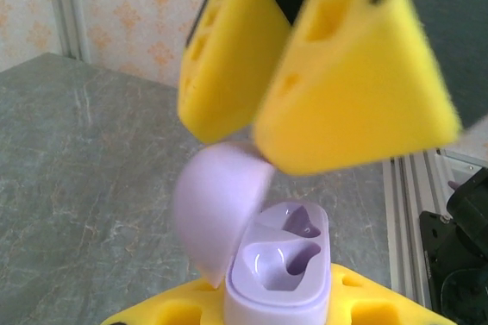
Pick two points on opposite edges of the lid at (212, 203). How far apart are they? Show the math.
Physical size ~ 1.6 cm
Edge pixels: (176, 184), (247, 222)
Apparent size = sqrt((247 - 176)**2 + (222 - 184)**2) = 81 px
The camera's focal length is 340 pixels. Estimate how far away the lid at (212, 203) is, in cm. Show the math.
Distance = focal length * physical size / apparent size = 340 * 1.6 / 81 = 6.7 cm
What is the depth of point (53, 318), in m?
0.306
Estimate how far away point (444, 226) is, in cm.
49.6
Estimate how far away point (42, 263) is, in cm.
34.4
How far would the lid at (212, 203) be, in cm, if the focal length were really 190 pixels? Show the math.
Distance = focal length * physical size / apparent size = 190 * 1.6 / 81 = 3.8 cm
